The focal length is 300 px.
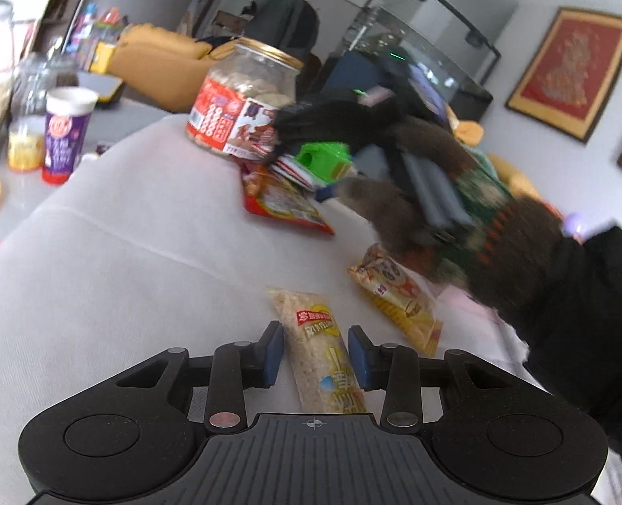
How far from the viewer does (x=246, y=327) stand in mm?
155

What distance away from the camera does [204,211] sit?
0.218 m

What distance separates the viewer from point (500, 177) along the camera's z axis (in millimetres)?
1105

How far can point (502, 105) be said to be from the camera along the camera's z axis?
57.19 inches

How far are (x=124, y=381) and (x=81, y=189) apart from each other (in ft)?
0.525

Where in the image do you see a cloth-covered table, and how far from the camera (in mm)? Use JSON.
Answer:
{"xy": [111, 251], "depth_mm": 141}

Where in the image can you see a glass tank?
(424, 46)

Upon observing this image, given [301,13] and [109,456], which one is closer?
[109,456]

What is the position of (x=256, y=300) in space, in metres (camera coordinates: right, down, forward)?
(-0.032, 0.028, 0.175)

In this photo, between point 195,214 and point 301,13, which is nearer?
point 195,214

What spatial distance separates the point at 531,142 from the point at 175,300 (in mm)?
1780

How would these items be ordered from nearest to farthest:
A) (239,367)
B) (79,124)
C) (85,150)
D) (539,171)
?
(239,367) < (79,124) < (85,150) < (539,171)

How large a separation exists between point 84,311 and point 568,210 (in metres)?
1.545

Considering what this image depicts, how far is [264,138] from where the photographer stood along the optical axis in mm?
326

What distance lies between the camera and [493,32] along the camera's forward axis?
4.937 ft

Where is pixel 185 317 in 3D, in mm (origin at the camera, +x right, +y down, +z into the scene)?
(-63, 32, 138)

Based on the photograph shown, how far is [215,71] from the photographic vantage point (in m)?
0.281

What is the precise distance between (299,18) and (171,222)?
1.342 metres

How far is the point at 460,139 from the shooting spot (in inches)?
45.14
